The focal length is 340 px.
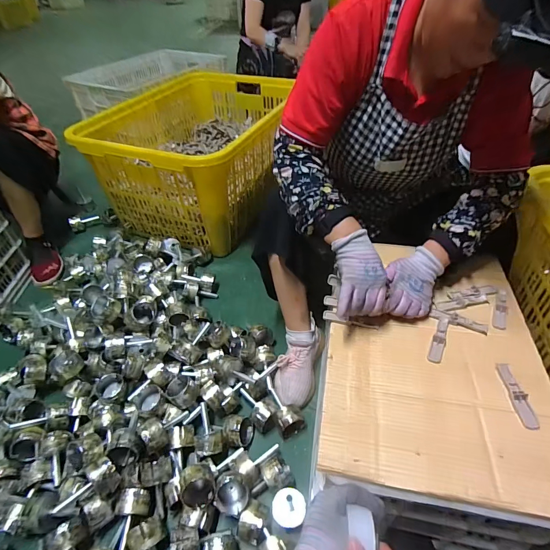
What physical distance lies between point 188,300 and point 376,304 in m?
0.63

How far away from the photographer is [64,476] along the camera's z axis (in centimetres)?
69.5

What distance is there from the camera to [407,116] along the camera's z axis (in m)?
0.64

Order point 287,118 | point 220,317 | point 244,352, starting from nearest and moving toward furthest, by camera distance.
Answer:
point 287,118, point 244,352, point 220,317

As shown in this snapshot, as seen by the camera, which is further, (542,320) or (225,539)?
(542,320)

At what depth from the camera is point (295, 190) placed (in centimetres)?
63.1

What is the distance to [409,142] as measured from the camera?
2.118ft

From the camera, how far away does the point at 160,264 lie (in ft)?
3.77

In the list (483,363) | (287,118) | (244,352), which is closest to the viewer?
(483,363)

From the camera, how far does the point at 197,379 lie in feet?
2.67

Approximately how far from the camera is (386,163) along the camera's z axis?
0.70 m

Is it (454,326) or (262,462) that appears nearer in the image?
(454,326)

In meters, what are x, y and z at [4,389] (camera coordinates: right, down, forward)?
(-0.650, 0.274, 0.824)

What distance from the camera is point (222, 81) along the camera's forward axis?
1.59 meters

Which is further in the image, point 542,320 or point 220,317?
point 220,317

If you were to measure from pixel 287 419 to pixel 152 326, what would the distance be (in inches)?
17.56

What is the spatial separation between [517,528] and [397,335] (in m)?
0.31

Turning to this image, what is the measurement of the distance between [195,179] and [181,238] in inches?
11.12

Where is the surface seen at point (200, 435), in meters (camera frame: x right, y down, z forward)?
(-0.161, 0.345, 0.738)

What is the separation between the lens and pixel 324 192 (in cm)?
61.0

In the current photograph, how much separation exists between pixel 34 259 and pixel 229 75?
1.13m

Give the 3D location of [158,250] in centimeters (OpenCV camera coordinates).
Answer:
(-39.3, -8.3, 115.7)

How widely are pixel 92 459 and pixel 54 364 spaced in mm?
282
